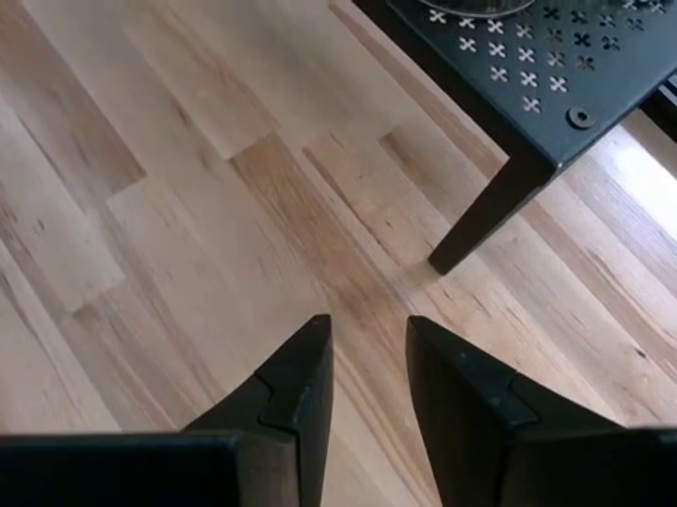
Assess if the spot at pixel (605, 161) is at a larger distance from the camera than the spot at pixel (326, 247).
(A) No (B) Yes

B

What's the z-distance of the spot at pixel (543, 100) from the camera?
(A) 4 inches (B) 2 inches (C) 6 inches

C

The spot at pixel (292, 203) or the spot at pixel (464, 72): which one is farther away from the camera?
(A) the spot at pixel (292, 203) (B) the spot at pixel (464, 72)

A

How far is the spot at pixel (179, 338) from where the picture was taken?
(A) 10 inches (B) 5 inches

A

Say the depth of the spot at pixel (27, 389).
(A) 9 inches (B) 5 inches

A

